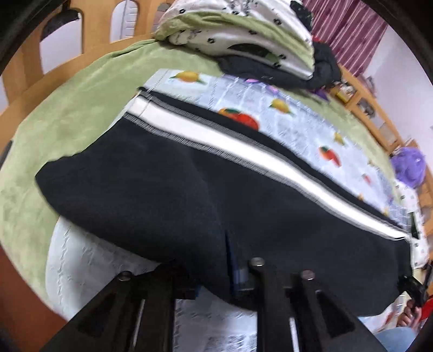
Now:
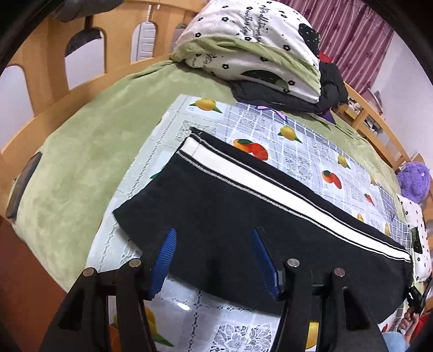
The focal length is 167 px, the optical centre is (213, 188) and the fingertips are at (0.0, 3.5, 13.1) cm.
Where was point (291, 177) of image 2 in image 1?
[285, 148]
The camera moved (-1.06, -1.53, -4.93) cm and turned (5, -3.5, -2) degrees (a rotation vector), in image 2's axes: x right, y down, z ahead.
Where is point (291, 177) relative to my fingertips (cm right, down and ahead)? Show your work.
In image 1: (285, 148)
Lens distortion: too large to triangulate
Estimated depth ≈ 29.2 cm
Right of the camera ≈ 14.9 cm
Down from the camera ≈ -2.0 cm
Offset = (right, down, depth) − fingertips = (14.9, -2.0, 29.2) − (0.0, 3.5, 13.1) = (14.9, -5.5, 16.1) cm
If I closed now, would that point be between the fingertips? no
